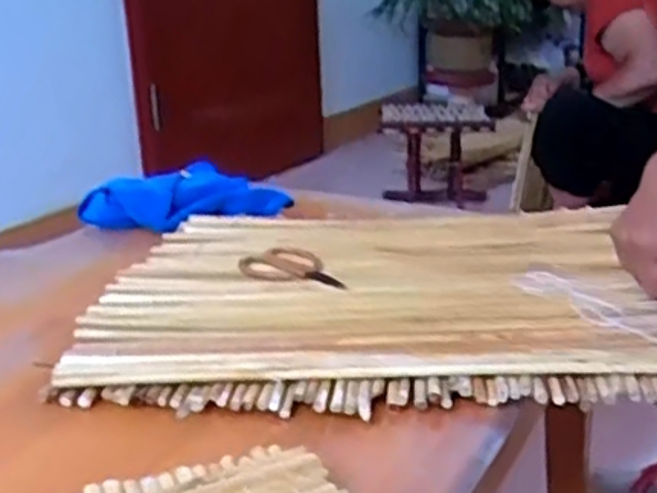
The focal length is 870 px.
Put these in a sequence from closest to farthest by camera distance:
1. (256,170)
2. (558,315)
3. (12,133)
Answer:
(558,315) < (12,133) < (256,170)

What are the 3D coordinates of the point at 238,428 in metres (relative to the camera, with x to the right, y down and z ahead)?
(-0.064, 0.130, 0.636)

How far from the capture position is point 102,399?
65.8cm

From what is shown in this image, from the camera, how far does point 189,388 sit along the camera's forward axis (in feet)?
2.140

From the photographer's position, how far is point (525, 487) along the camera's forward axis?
1148mm

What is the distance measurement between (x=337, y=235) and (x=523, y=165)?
1017 mm

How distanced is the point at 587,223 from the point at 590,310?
7.66 inches

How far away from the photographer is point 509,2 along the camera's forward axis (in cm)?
230.8

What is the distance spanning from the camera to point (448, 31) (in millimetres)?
2431

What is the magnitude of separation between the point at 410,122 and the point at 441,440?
1516 mm

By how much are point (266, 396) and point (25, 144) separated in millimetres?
1617

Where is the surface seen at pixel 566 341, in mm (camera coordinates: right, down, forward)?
(188, 75, 674)

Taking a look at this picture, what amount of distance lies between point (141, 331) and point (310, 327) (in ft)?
0.454

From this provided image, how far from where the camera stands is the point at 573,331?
0.685 metres

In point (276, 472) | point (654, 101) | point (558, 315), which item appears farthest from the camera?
point (654, 101)

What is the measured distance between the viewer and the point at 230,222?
0.944 meters

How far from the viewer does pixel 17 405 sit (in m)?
0.654

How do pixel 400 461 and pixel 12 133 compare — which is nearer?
pixel 400 461

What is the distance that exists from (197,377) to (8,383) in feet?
0.454

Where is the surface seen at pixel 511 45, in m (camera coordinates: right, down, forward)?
(0.549, -0.605, 2.571)

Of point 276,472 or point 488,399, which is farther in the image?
point 488,399

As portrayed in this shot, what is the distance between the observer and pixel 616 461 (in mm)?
1129

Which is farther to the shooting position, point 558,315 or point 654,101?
point 654,101
